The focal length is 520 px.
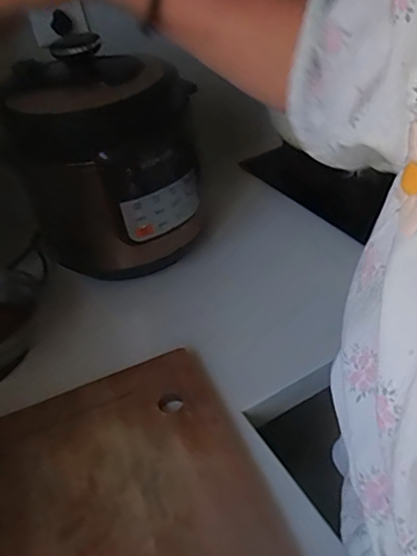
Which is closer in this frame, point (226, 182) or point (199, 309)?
point (199, 309)

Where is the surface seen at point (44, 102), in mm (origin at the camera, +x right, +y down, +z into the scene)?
(-211, -228, 680)

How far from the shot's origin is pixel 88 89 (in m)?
0.70

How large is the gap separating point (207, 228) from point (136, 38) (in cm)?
30.3

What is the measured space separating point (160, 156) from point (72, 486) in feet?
1.37

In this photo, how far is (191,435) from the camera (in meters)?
0.57

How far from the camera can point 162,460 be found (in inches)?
21.67

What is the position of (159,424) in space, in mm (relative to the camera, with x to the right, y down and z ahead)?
(-55, 164, 586)

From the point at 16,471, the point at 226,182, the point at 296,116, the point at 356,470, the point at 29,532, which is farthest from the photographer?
the point at 226,182

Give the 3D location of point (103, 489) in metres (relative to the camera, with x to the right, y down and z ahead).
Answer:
(-0.106, 0.214, 0.533)

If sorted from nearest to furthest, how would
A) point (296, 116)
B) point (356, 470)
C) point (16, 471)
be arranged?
1. point (356, 470)
2. point (296, 116)
3. point (16, 471)

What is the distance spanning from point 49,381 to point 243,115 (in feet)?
2.23

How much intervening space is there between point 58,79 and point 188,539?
0.60 meters

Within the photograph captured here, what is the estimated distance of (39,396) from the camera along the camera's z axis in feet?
2.30

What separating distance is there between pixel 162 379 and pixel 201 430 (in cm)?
9.0

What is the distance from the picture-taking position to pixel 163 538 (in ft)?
1.59

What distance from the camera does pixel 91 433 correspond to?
58.7 centimetres

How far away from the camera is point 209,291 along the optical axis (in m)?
0.81

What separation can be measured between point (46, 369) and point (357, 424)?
505 millimetres

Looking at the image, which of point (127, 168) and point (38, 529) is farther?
point (127, 168)

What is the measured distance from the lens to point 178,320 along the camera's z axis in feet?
2.61

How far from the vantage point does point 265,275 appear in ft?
2.72
